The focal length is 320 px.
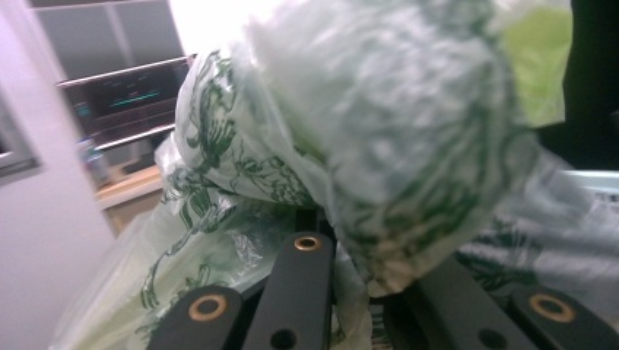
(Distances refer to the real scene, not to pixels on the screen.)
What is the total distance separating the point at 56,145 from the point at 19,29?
0.408 m

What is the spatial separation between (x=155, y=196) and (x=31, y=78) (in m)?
0.598

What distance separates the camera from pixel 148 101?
5.527 ft

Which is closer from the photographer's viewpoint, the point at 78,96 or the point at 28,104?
the point at 28,104

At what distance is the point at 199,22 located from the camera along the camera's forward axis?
5.856ft

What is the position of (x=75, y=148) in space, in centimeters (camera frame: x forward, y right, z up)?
(120.7, -90.2, 10.6)

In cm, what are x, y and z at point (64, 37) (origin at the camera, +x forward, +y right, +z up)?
(146.6, -114.4, 64.6)

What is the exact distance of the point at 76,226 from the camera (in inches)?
48.02

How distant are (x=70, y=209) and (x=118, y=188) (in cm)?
17.6

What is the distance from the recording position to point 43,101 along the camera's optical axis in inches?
45.03

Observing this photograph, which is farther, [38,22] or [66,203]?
[38,22]

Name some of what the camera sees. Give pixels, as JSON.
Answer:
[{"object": "printed bag", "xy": [380, 131]}]

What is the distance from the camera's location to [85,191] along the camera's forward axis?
1228 millimetres

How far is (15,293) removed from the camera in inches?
45.32

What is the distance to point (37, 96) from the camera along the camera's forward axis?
1135 millimetres

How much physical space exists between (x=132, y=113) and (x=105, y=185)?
495 mm

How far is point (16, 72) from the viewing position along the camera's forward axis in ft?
3.614
